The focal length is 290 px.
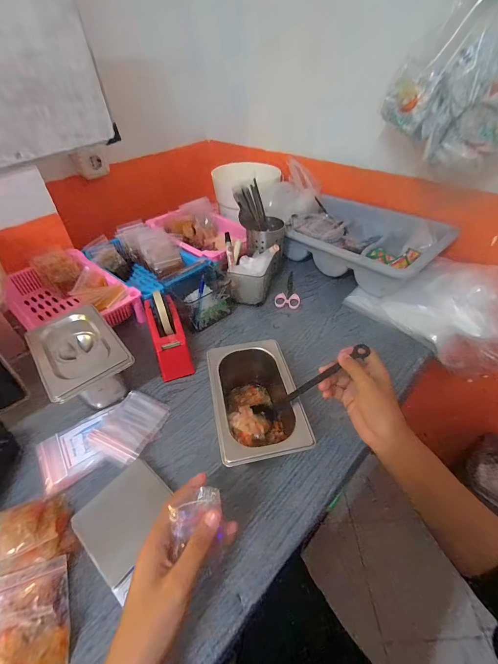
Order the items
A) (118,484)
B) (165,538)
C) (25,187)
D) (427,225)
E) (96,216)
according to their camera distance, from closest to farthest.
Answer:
(165,538)
(118,484)
(25,187)
(427,225)
(96,216)

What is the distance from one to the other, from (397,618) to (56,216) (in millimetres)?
1455

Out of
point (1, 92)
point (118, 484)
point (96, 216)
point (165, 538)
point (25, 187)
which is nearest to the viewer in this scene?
point (165, 538)

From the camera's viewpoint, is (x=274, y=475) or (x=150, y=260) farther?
(x=150, y=260)

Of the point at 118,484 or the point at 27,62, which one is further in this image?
the point at 27,62

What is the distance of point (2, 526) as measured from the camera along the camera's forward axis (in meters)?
0.338

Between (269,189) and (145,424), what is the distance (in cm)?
70.4

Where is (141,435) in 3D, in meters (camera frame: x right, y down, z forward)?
(-0.160, 0.155, 0.437)

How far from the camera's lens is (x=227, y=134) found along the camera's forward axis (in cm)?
92.7

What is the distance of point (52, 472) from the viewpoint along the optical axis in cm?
39.7

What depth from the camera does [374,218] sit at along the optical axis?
2.548 feet

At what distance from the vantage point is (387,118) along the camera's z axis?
2.097ft

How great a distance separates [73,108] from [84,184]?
269 mm

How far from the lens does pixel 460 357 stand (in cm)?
59.4

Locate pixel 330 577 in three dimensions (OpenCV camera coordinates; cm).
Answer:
(26.6, 80.3, 95.6)

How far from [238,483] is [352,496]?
32.55 inches

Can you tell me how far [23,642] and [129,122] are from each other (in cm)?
108.9

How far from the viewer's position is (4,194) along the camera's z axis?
612mm

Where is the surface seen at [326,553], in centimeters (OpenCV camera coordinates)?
(26.1, 74.9, 99.0)

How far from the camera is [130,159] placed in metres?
0.903

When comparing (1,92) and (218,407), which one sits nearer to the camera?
(218,407)

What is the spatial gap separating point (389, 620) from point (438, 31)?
144.1 cm

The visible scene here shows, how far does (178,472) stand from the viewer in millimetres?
409
